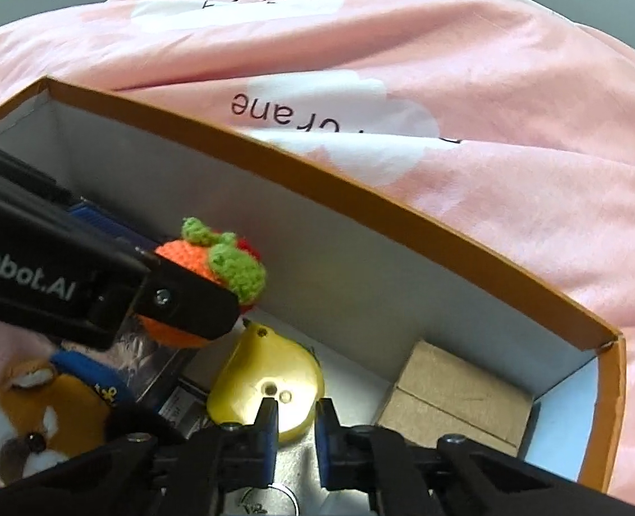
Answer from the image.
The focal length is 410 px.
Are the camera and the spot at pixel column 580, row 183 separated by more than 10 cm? yes
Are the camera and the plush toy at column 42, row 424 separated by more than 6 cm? yes
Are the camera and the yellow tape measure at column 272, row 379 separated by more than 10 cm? yes
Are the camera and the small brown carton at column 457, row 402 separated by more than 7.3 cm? yes
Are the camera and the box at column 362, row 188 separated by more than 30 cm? no
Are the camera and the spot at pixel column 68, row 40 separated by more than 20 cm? yes
